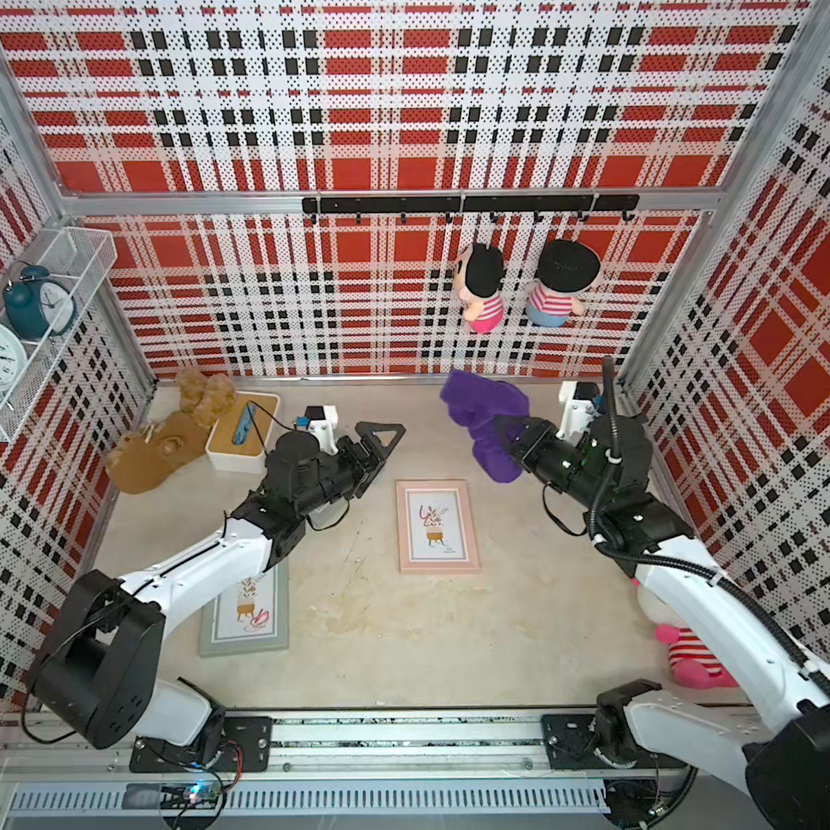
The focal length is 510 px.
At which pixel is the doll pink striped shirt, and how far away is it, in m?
(478, 268), 0.969 m
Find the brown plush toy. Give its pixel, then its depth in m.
(148, 456), 0.982 m
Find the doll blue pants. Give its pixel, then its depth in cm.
(537, 317), 102.5 cm
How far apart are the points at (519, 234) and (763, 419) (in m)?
0.539
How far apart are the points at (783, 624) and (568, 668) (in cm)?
35.4
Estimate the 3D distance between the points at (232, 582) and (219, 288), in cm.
71.8
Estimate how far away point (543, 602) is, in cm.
89.4
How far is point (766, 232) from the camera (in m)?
0.848
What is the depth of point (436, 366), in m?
1.283
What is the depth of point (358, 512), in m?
1.004
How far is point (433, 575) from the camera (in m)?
0.927
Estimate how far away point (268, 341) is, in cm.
121.0
